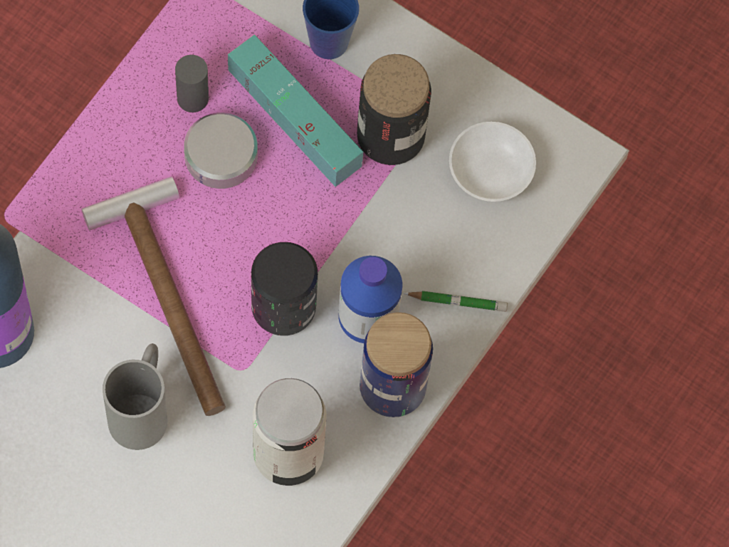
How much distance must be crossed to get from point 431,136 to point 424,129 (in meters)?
0.063

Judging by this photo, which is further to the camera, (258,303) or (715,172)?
(715,172)

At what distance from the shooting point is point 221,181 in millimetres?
3109

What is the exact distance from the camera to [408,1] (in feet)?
13.608

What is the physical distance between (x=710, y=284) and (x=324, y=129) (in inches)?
41.54

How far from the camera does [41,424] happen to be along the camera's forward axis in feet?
9.916

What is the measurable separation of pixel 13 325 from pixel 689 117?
4.816ft

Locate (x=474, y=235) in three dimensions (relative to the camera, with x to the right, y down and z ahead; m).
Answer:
(0.127, -0.044, 3.125)

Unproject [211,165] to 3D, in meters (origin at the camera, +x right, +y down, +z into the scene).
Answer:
(-0.176, -0.124, 3.106)

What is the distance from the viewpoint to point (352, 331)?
120.05 inches

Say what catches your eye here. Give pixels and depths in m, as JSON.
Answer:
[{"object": "bottle", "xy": [368, 294], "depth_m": 2.966}, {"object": "can", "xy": [284, 288], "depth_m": 2.974}]

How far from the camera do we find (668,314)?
3.975 m

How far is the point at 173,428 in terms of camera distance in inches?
119.16

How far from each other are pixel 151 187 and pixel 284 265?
21.6 cm

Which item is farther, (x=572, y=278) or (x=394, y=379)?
(x=572, y=278)

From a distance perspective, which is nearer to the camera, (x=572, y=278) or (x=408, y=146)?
(x=408, y=146)

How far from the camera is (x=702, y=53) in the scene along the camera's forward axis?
4.134 m

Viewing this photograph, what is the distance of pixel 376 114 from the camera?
3.036m
